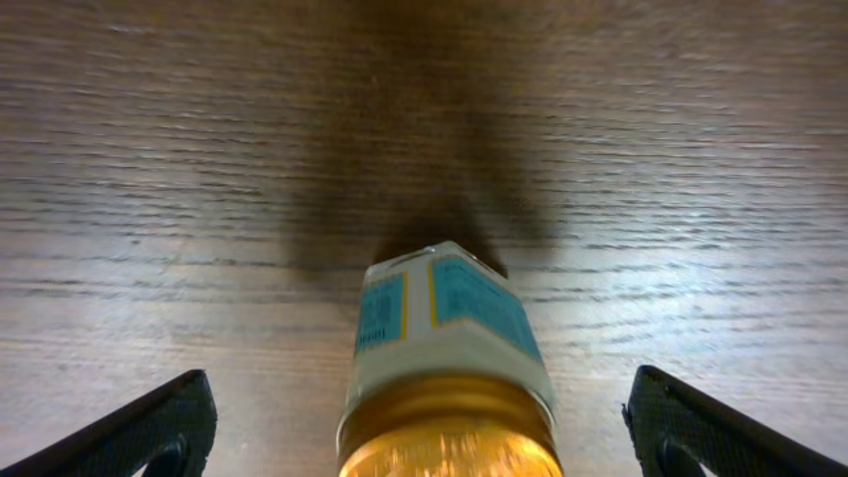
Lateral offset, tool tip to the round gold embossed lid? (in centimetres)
0.4 right
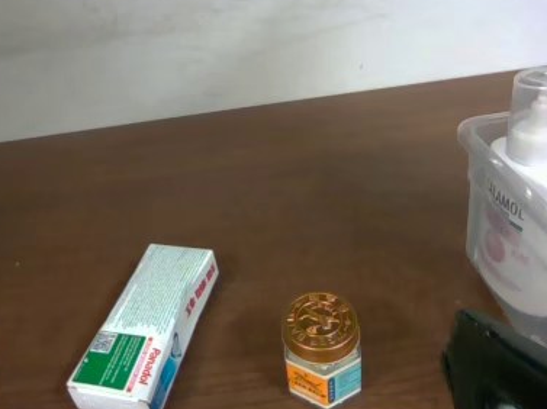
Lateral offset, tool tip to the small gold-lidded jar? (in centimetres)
4.9 right
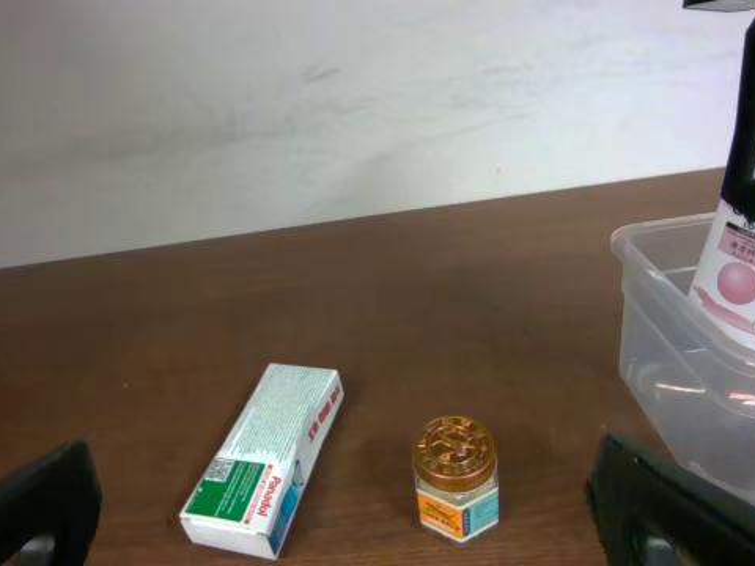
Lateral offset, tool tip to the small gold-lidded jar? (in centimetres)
4.9 right
